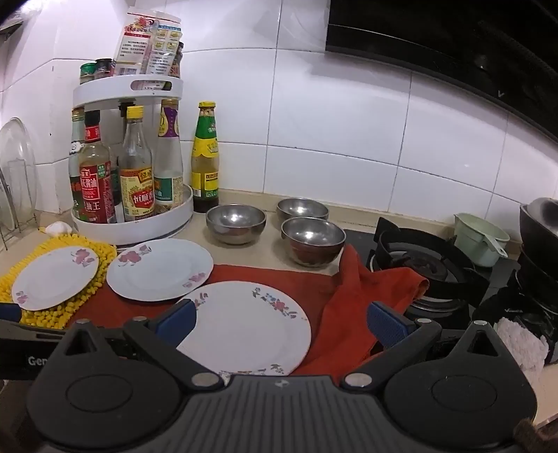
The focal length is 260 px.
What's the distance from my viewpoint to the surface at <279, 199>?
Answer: 65.3 centimetres.
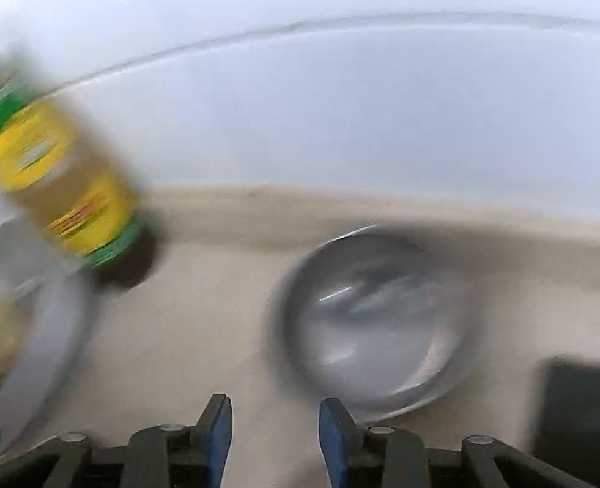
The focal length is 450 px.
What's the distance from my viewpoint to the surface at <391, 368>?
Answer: 24.4 centimetres.
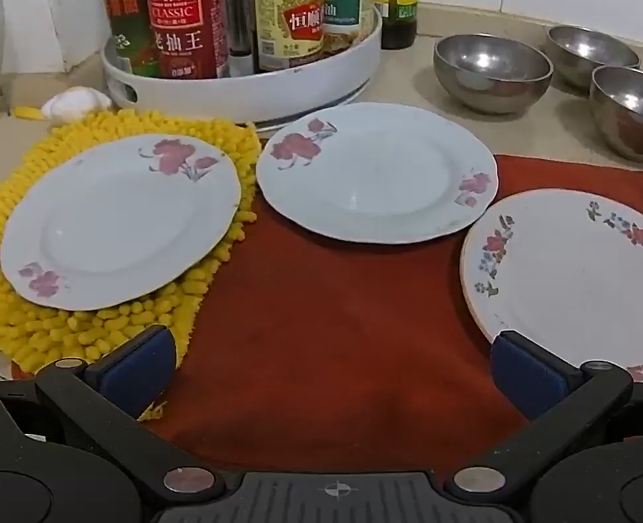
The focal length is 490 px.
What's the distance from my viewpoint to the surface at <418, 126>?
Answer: 39.1 centimetres.
